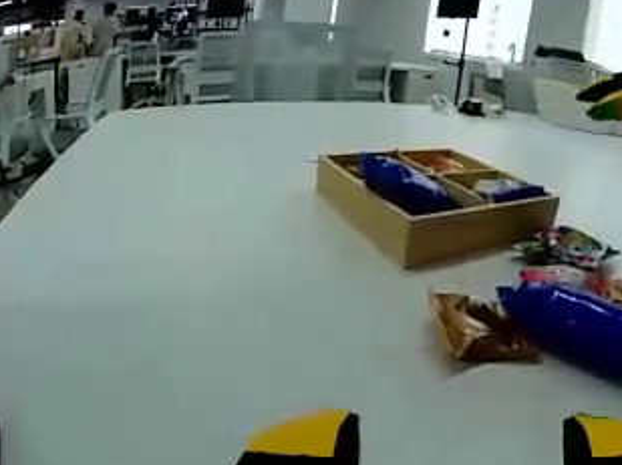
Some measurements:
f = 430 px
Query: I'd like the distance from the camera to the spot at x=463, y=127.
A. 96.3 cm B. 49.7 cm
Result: A
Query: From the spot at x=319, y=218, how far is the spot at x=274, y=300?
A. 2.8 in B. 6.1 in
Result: B
